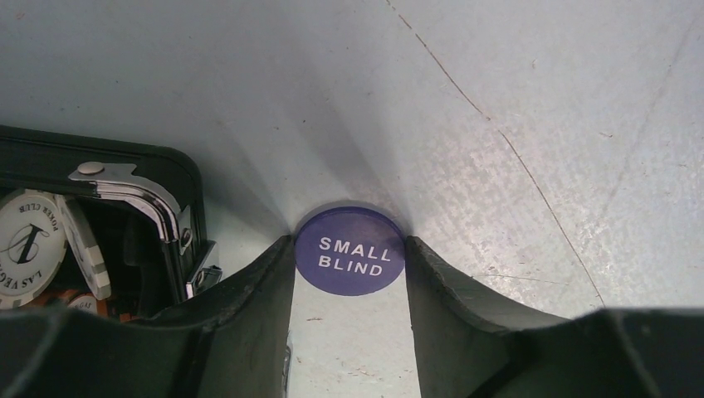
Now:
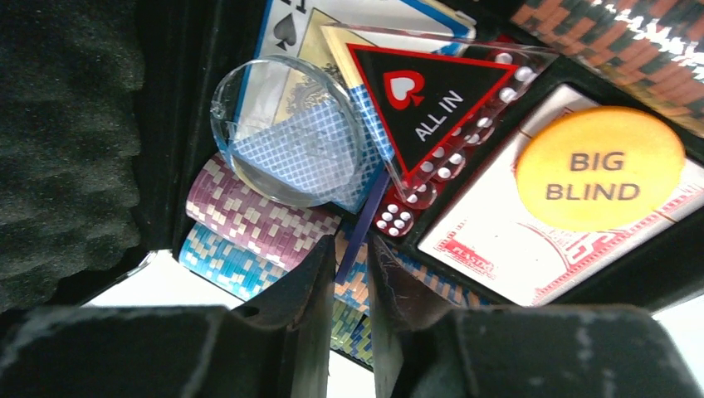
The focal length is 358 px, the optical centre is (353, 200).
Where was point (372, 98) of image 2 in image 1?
out of view
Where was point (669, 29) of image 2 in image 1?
out of view
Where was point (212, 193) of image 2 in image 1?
out of view
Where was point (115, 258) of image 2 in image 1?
out of view
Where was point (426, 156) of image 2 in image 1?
out of view
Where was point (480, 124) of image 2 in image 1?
out of view
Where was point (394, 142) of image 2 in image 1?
out of view
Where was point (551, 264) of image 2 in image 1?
out of view
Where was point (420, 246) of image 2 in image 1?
out of view
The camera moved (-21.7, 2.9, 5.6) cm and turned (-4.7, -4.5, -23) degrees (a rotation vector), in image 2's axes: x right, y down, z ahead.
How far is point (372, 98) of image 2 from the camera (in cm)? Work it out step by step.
Same point in image 1: out of view, so can't triangulate
Depth by eye ≈ 12.6 cm
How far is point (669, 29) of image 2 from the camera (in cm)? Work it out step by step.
Same point in image 1: out of view, so can't triangulate
Depth by eye ≈ 8.1 cm
